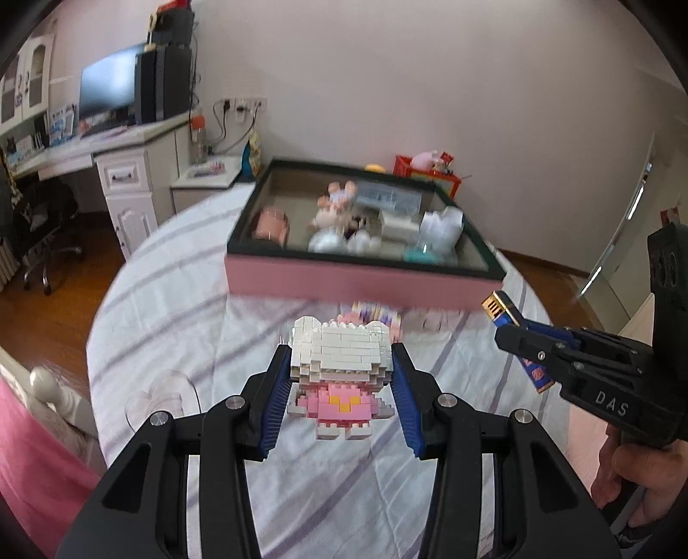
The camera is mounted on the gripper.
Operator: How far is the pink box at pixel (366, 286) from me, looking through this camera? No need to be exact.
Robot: about 24 cm
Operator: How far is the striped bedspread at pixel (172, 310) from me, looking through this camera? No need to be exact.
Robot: about 21 cm
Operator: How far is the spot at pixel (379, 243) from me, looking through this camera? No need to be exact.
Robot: about 25 cm
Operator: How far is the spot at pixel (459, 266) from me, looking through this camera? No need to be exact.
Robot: about 24 cm
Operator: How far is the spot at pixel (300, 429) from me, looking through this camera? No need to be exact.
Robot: about 16 cm
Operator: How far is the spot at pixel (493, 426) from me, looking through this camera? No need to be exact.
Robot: about 6 cm
